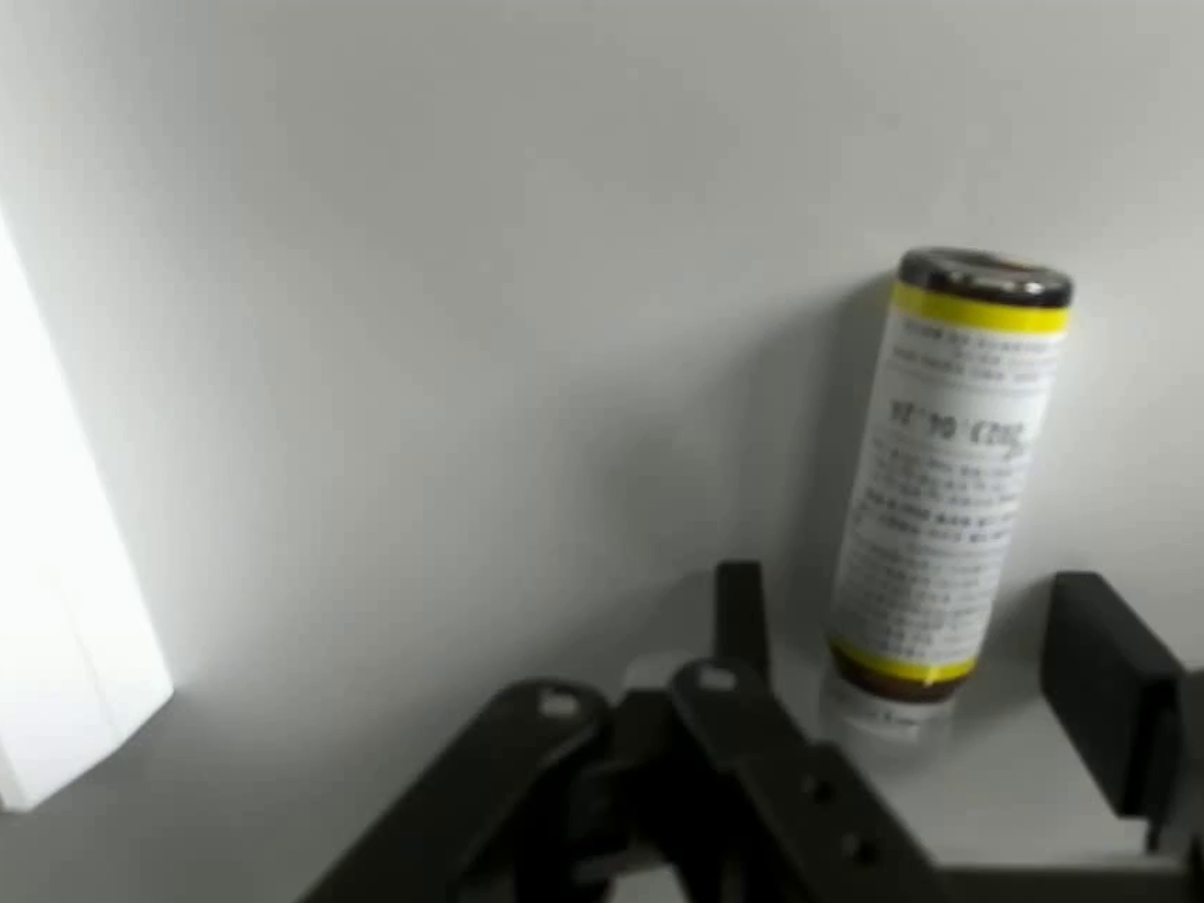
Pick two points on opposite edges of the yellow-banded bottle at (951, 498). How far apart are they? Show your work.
Actual size ≈ 2.3 cm
Edges: (854, 477), (1016, 513)
Size in pixels = √((1016 - 854)² + (513 - 477)²) = 166 px
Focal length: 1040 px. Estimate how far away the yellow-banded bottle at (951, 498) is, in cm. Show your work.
Depth = focal length · actual size / size in pixels = 1040 · 2.3 / 166 = 14.4 cm
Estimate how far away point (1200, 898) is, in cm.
9.2
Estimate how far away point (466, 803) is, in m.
0.100
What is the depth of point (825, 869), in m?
0.086
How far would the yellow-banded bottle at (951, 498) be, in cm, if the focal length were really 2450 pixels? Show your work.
Depth = focal length · actual size / size in pixels = 2450 · 2.3 / 166 = 33.9 cm
